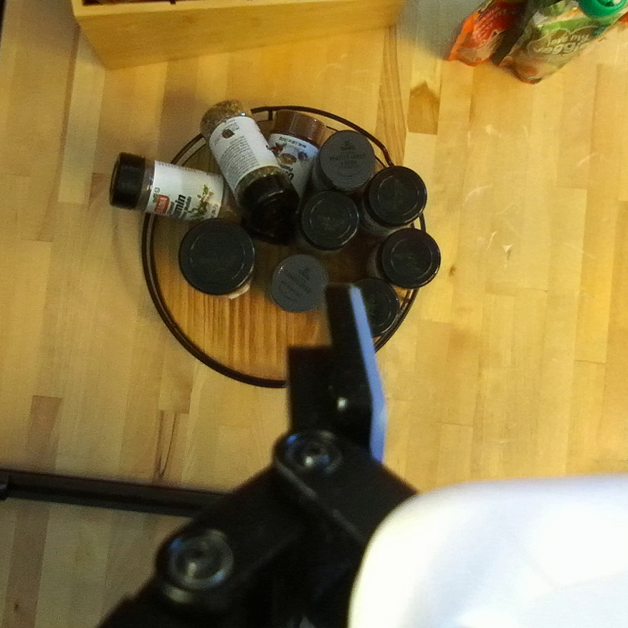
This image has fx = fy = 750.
Suppose a fan blew on the condiment box at [141, 32] from the side that faces away from the centre of the picture. Which way would it get pushed, right or left? Answer in JSON. Answer: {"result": "right"}
Which way should the gripper drift, left or right, to bump into the condiment box at [141, 32]? Answer in JSON. Answer: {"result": "left"}
